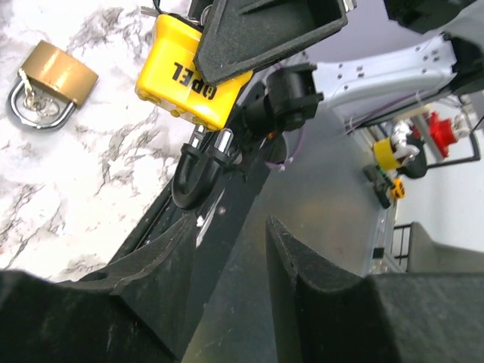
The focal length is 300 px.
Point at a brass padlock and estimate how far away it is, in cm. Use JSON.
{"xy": [49, 69], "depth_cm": 32.4}
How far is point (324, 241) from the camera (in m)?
0.614
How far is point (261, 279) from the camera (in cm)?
48.1
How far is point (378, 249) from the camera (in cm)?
73.5
